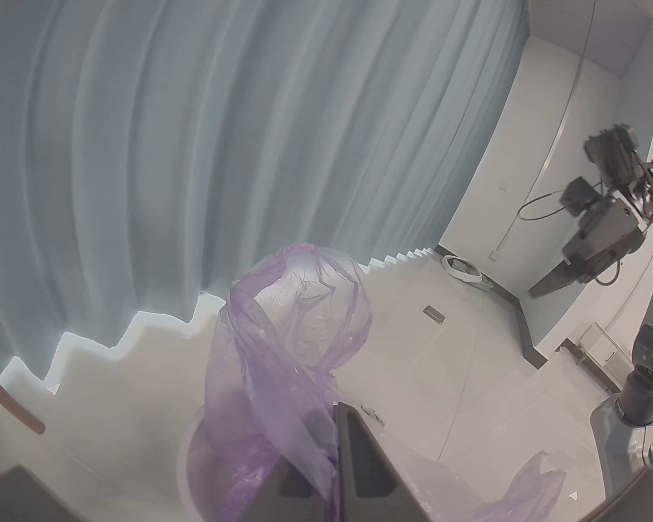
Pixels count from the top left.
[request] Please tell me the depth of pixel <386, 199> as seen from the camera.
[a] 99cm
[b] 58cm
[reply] a
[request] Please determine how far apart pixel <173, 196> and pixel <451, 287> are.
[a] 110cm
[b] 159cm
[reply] b
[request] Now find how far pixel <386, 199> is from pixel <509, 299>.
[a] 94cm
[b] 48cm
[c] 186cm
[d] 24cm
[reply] c
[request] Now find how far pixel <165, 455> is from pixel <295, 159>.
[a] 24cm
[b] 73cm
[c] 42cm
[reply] b
